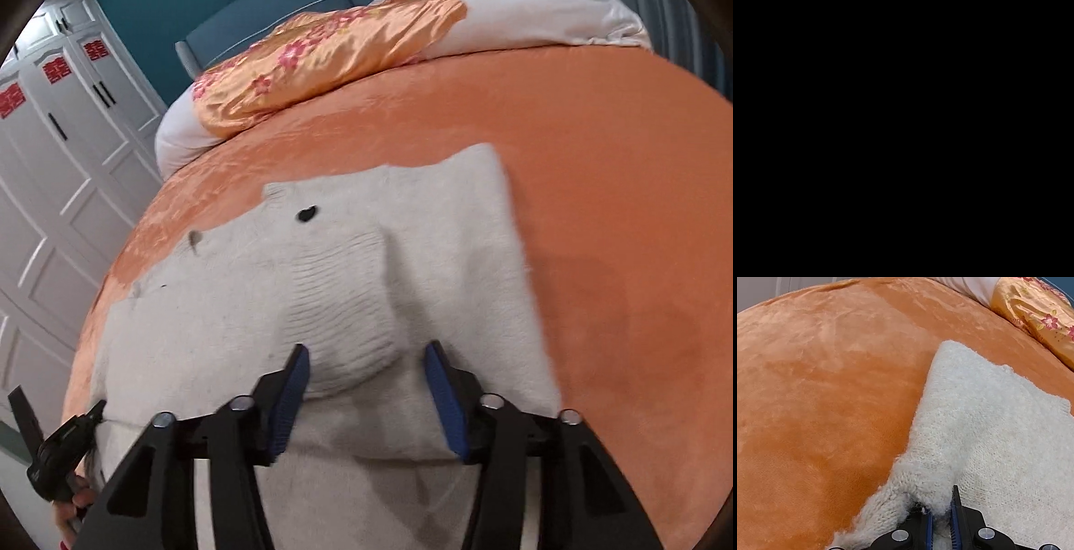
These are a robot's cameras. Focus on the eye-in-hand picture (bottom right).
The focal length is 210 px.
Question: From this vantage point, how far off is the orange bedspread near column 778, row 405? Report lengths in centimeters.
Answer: 12.6 cm

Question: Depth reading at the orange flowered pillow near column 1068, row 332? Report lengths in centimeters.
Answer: 52.1 cm

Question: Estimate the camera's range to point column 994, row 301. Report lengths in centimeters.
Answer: 62.2 cm

